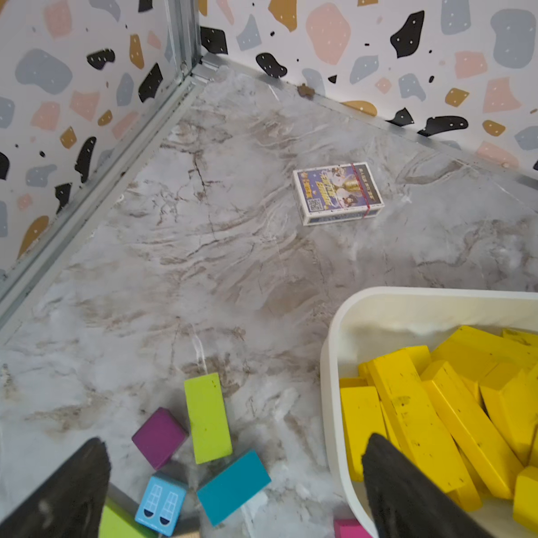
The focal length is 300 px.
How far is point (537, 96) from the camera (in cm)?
32.7
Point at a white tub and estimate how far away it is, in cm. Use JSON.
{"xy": [383, 320], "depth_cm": 27.0}
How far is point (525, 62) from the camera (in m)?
0.310
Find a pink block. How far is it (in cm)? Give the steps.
Position in the image: (162, 434)
Edges: (144, 422), (174, 452)
Span in pixels = √((174 − 144)² + (452 − 422)²) = 42 px
True span ≈ 2.9 cm
Depth = focal length × true span ÷ span in pixels = 300 × 2.9 ÷ 42 = 20.7 cm
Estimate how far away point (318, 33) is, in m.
0.369
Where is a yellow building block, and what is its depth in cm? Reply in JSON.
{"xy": [484, 447], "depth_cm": 21.1}
